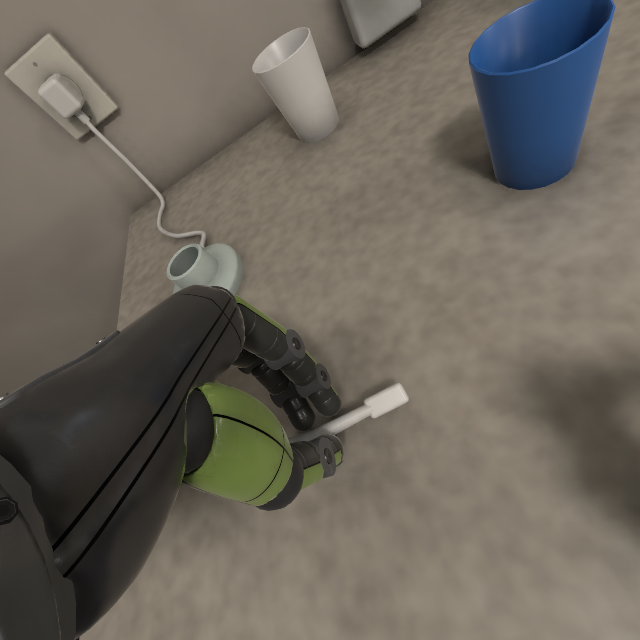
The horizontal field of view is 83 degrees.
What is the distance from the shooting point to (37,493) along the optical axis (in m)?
0.059

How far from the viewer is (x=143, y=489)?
0.070 m

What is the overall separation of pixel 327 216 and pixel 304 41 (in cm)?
16.2

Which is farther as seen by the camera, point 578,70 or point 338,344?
point 338,344

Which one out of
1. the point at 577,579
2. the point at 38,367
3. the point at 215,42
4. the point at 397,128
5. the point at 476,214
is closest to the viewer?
the point at 577,579

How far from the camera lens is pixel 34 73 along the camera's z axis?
1.276 ft

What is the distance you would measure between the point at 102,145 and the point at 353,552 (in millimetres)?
536

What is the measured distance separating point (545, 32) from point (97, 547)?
30.7cm

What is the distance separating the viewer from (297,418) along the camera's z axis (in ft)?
0.631

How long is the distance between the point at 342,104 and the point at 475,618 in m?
0.460

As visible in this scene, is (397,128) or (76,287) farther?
(76,287)

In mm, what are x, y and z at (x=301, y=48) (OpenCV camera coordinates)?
(-17, -248, 327)

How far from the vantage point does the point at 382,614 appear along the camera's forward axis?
16.7 centimetres

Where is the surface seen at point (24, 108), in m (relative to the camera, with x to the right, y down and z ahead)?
(-0.343, -0.245, 0.416)

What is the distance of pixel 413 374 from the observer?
0.217 m

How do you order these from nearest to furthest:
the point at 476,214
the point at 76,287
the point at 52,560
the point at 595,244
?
the point at 52,560, the point at 595,244, the point at 476,214, the point at 76,287

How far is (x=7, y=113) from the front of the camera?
1.363 ft

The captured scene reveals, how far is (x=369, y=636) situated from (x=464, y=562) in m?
0.056

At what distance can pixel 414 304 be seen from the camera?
24.1 cm

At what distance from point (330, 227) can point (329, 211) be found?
0.021 metres

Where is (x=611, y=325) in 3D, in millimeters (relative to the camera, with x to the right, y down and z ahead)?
(148, 3, 183)

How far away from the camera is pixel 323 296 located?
28.1cm
